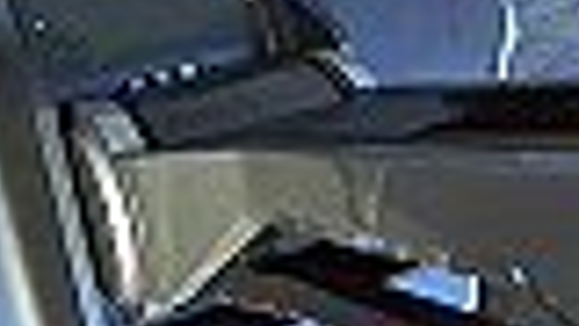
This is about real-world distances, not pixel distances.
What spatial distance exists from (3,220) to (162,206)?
0.121 m

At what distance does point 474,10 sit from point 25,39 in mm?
378

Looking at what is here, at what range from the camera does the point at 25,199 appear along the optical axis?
1.174ft

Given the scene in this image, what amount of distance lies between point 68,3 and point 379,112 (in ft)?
0.798

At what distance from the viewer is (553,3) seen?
1100mm

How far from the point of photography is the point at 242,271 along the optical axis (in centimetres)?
27.8

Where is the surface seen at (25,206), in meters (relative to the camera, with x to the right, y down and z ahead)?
(-0.150, 0.025, 0.358)

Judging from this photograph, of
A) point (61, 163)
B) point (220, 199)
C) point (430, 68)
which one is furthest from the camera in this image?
point (430, 68)

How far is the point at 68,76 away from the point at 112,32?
0.147 feet

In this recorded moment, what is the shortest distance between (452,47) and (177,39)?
240 mm

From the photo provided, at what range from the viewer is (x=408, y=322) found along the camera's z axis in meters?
0.213

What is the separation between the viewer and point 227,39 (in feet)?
1.569

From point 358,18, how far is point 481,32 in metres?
0.132

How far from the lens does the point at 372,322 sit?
0.224 m

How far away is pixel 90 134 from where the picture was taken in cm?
33.2

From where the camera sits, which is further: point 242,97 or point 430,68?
point 430,68

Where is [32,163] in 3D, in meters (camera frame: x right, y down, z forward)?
(-0.147, 0.000, 0.359)

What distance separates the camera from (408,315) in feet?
0.710

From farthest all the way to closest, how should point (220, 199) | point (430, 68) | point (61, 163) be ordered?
point (430, 68)
point (61, 163)
point (220, 199)

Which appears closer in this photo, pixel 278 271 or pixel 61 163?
pixel 278 271

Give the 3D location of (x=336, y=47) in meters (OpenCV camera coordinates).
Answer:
(0.031, -0.079, 0.442)

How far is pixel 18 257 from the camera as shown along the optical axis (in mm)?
357
